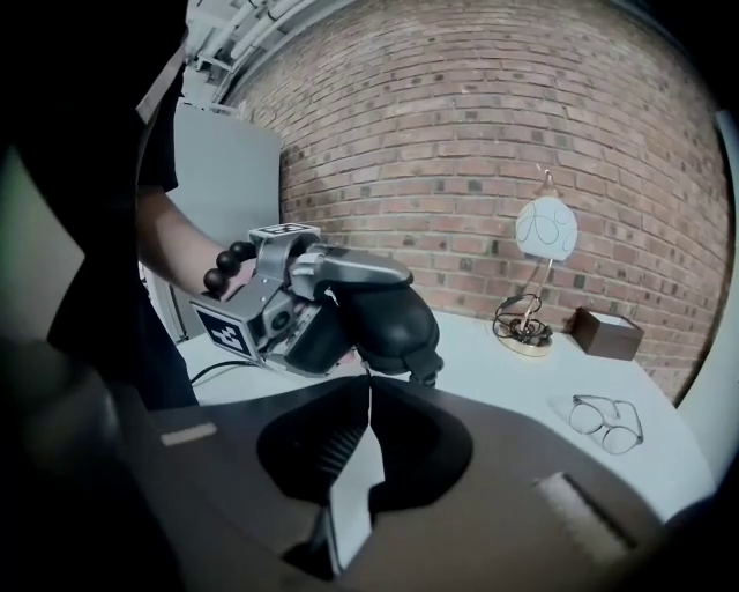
Query: depth check: the surface at (238, 205) beyond the surface at (285, 175)?
A) No
B) Yes
Result: A)
Query: In three-dimensional space, how far apart are the surface at (253, 275) and the surface at (238, 205)?
A) 17.4 inches
B) 26.6 inches
C) 11.4 inches
D) 7.4 inches
Result: B)
Query: Please tell me the depth of the surface at (418, 355) as seen from the camera.
A) 5.1 inches
B) 3.3 inches
Result: A)
Query: Can you tell how far the surface at (501, 253) is from the camera?
A) 6.1 inches
B) 17.4 inches
C) 10.3 inches
Result: B)
